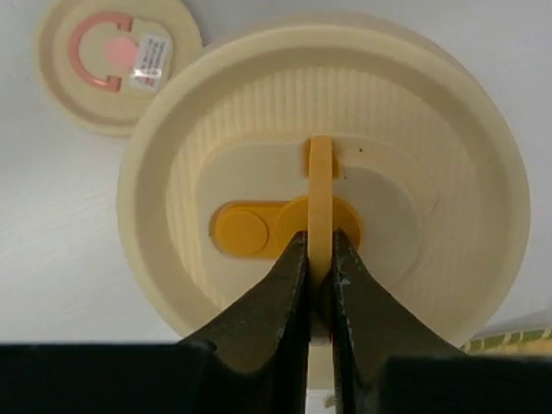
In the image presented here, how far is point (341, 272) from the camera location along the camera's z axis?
0.368ft

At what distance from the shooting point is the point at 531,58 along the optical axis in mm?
437

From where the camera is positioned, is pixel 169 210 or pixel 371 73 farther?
pixel 169 210

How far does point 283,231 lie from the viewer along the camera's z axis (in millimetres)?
156

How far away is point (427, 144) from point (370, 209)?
2.4 centimetres

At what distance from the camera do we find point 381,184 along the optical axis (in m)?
0.150

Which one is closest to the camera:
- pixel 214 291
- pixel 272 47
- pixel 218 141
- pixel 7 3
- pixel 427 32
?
pixel 272 47

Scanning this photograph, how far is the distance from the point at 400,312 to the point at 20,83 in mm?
376

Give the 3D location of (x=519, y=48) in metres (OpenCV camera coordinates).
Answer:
(0.209, -0.135, 0.436)

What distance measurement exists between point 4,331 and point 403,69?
36.2 centimetres

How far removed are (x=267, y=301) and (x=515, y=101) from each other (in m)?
0.410

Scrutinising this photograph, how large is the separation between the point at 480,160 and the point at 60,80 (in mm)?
321

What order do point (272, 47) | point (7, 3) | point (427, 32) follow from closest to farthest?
1. point (272, 47)
2. point (7, 3)
3. point (427, 32)

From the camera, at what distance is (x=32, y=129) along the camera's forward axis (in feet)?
1.292

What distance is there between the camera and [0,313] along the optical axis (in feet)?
1.300

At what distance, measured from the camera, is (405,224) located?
0.510 ft

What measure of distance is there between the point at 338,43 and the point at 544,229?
38.3 centimetres

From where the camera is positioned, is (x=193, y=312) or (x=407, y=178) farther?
(x=193, y=312)

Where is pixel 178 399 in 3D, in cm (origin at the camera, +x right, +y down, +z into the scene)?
(-0.6, 1.1, 3.4)

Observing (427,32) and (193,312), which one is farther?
(427,32)

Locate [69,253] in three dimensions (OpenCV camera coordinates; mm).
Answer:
(-144, 32, 400)

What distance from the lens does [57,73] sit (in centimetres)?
38.0

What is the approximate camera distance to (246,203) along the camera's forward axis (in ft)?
0.521
